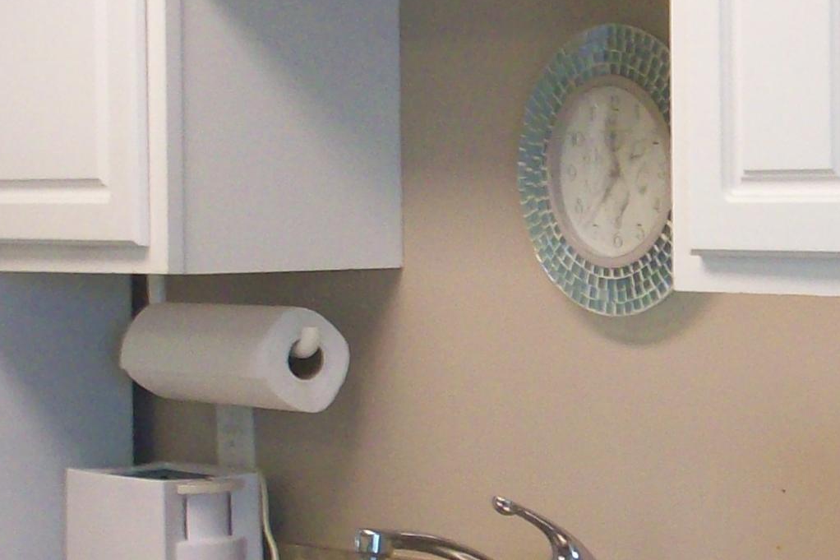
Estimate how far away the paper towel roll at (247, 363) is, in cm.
300.2
